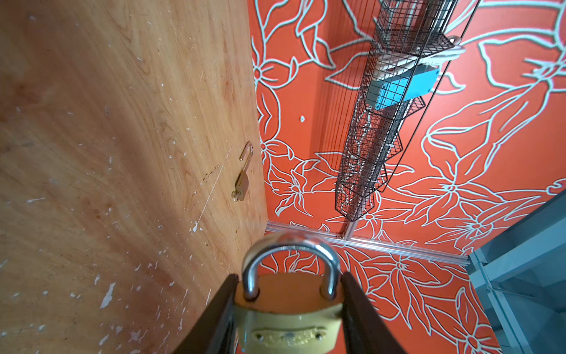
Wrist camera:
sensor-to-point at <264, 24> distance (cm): 46
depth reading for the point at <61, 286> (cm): 15
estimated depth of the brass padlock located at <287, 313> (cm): 7
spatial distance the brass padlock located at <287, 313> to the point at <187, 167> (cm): 26
